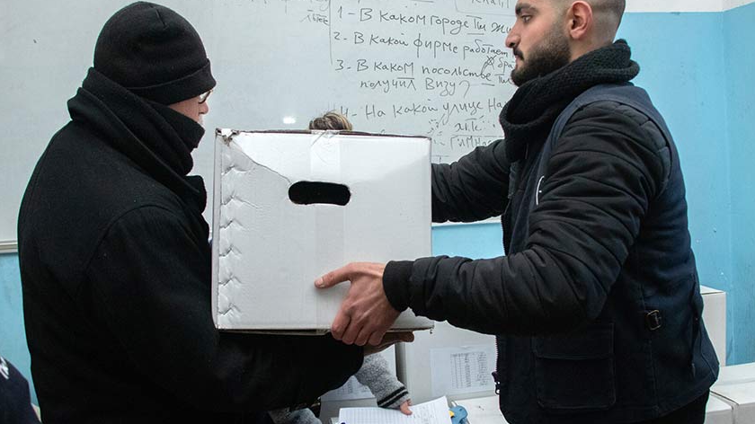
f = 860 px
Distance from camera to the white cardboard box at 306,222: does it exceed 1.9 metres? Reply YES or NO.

NO

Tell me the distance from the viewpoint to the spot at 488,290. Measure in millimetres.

I'd estimate 1431 millimetres.

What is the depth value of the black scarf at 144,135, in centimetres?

Estimated at 146 centimetres.

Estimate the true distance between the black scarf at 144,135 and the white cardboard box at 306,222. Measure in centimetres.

Around 33 centimetres, point to point.

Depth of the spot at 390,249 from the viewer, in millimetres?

About 1425 millimetres.

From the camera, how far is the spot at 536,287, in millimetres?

Its depth is about 1414 millimetres.

